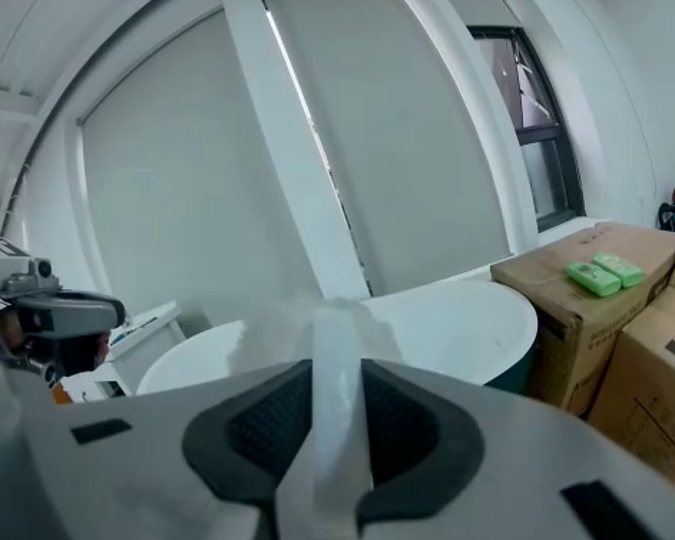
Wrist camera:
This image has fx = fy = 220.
If I'm looking through this camera, how far away is the point at 455,209, in centimetres? 100.1 centimetres
distance the point at 389,188 and the point at 535,175
(in centimetres) 115.5 centimetres
Checking: how far is the point at 389,188 from my camera right now, in centimetres? 98.8 centimetres
In this picture, how far from the camera is the point at 452,95, in centimetres? 83.7 centimetres
How far does the camera sit from the point at 442,146, in centimetres? 91.9 centimetres
I want to know how far the point at 535,175 is from the camera. (in centimetres) 109.5 centimetres
How far away from the viewer does the point at 383,175 sit, in centimetres? 97.2 centimetres
